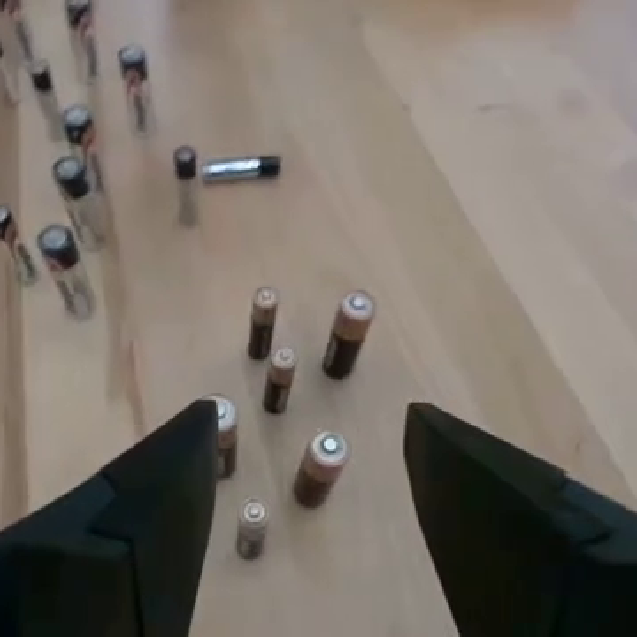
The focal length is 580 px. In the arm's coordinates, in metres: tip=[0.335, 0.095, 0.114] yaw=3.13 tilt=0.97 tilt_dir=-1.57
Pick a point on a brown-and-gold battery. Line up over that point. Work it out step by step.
Brown-and-gold battery: at (358, 306)
Going straight down, the gripper lands at: (295, 564)
Offset right in the image ~ 0.024 m
Offset up in the image ~ 0.080 m
Image right, in the arm's axes = (cos(yaw), sin(yaw)) = (cos(3.13), sin(3.13)) = (-1.000, 0.012)
Image up, in the arm's axes = (-sin(yaw), cos(yaw)) = (-0.012, -1.000)
Move = offset right * image right + offset up * image up = 0.024 * (-1.000, 0.012) + 0.080 * (-0.012, -1.000) = (-0.025, -0.080) m
Goal = tip + move = (0.335, 0.095) + (-0.025, -0.080) = (0.310, 0.015) m
Distance to move = sqrt((-0.025)**2 + (-0.080)**2) = 0.084 m
Lined up to begin with (within 0.02 m)? 0.084 >= 0.02, so no
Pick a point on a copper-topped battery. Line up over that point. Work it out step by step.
Copper-topped battery: at (264, 306)
Going straight down, the gripper lands at: (295, 564)
Offset right in the image ~ -0.011 m
Offset up in the image ~ 0.085 m
Image right, in the arm's axes = (cos(yaw), sin(yaw)) = (cos(3.13), sin(3.13)) = (-1.000, 0.012)
Image up, in the arm's axes = (-sin(yaw), cos(yaw)) = (-0.012, -1.000)
Move = offset right * image right + offset up * image up = -0.011 * (-1.000, 0.012) + 0.085 * (-0.012, -1.000) = (0.010, -0.085) m
Goal = tip + move = (0.335, 0.095) + (0.010, -0.085) = (0.345, 0.010) m
Distance to move = sqrt(0.010**2 + (-0.085)**2) = 0.086 m
Lined up to begin with (within 0.02 m)? 0.086 >= 0.02, so no
